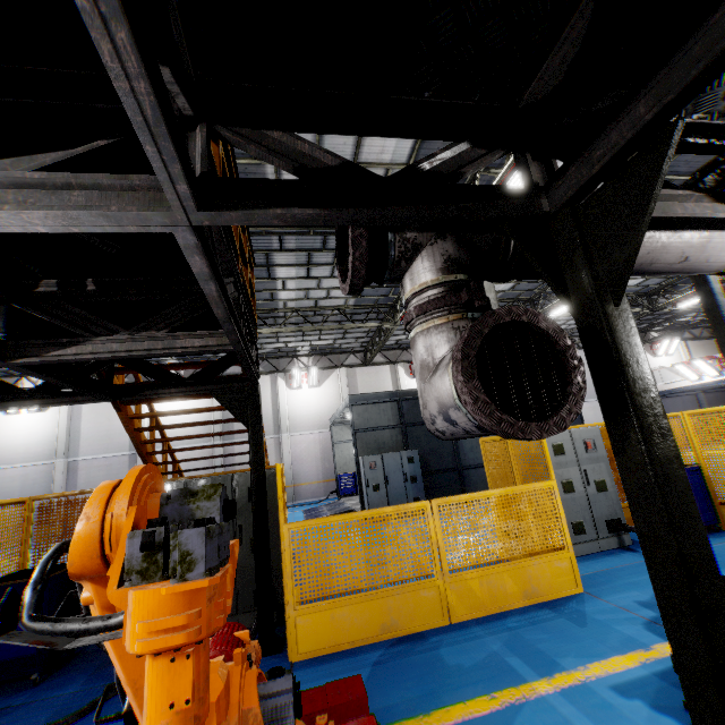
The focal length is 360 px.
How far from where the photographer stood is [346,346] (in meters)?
23.5

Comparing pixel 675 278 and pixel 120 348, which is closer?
pixel 120 348

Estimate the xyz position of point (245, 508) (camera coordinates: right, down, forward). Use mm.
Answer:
(-1840, 2284, 5688)

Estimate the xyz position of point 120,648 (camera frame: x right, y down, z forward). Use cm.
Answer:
(-87, 103, 131)

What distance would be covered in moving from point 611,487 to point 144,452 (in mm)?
8887

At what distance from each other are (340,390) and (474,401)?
73.2ft

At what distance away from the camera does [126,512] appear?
3.83 feet

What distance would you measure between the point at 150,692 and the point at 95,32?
176 cm

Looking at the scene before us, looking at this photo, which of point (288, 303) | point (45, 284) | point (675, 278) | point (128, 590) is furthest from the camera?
point (675, 278)

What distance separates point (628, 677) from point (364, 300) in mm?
15061

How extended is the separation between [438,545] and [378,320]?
50.4ft

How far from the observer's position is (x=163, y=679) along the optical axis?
37.1 inches

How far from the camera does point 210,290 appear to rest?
242cm

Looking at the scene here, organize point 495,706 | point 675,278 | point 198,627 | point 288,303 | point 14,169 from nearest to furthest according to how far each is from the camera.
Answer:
point 198,627, point 14,169, point 495,706, point 288,303, point 675,278

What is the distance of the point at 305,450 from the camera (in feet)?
73.5

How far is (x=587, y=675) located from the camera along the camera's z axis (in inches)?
131

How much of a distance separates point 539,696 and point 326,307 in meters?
15.2

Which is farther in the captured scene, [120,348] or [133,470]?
[120,348]

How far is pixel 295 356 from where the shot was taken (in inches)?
940

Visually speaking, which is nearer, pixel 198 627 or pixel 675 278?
pixel 198 627

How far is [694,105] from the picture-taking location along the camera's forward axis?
2459mm

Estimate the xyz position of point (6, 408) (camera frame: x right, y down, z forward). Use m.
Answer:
(-4.76, 0.61, 4.84)

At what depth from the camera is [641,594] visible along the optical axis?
476 centimetres
